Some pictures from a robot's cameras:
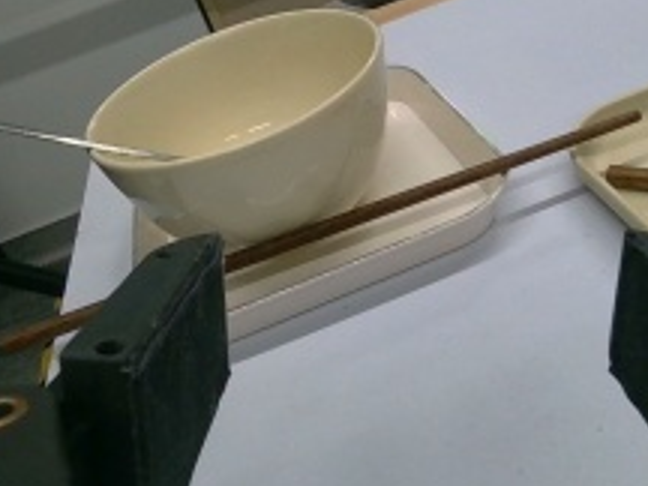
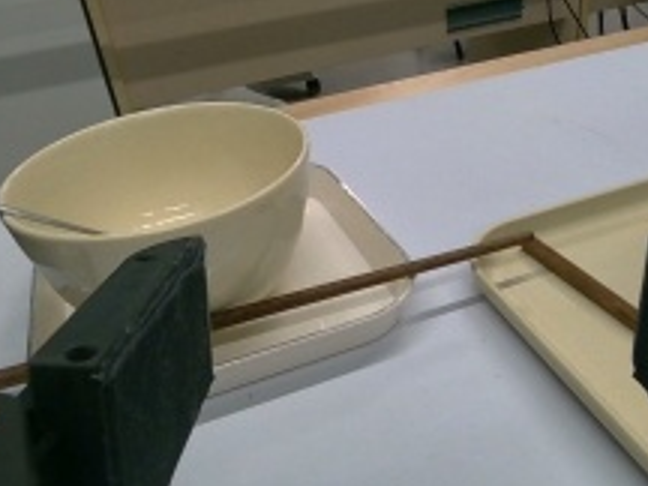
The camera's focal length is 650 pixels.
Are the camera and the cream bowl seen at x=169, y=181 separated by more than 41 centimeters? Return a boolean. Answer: false
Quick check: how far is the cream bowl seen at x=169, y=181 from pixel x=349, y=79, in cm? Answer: approx. 196.0 centimeters
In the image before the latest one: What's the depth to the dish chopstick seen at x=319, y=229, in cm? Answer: approx. 23.8 centimeters
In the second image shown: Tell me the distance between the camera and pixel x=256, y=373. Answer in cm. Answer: approx. 23.7 centimeters
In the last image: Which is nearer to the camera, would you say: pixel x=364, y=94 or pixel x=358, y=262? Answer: pixel x=358, y=262
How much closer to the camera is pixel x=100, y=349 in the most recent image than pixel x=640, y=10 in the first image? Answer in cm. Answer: 27.2 centimeters
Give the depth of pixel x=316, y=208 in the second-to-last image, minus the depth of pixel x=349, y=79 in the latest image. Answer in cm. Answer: -195.4 centimeters
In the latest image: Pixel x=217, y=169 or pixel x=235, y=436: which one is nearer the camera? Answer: pixel x=235, y=436
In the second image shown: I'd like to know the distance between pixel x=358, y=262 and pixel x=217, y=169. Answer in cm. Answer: approx. 8.1 centimeters
